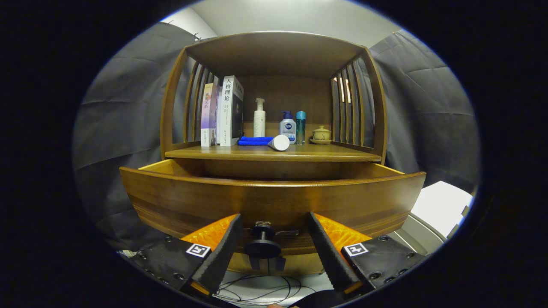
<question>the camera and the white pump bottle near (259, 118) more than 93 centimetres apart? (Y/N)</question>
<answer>N</answer>
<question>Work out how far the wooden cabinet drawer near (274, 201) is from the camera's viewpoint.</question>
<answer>approximately 14.3 centimetres</answer>
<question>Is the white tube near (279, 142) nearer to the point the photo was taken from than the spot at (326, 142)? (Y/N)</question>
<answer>Y</answer>
